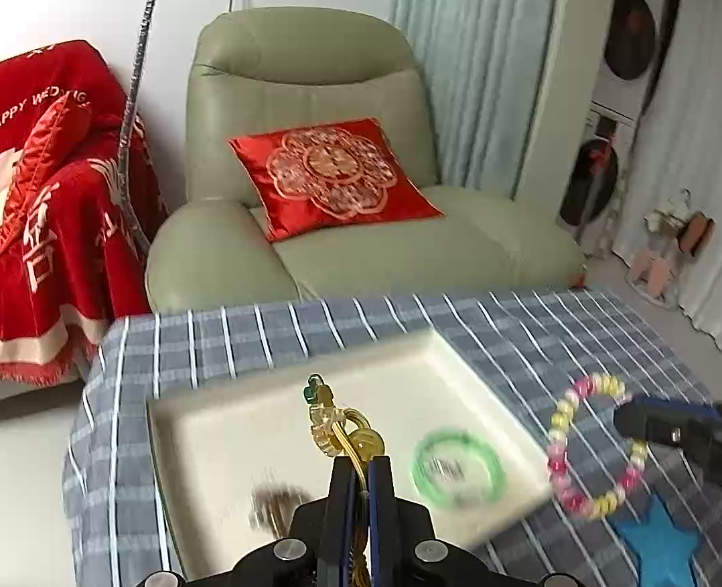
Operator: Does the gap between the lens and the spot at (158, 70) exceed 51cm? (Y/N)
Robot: Y
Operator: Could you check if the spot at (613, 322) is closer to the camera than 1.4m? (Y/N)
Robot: Y
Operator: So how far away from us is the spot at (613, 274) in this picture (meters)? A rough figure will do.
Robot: 2.09m
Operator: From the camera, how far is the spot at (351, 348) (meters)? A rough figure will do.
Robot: 0.39m
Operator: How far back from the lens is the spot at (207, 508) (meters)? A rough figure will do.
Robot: 0.26m
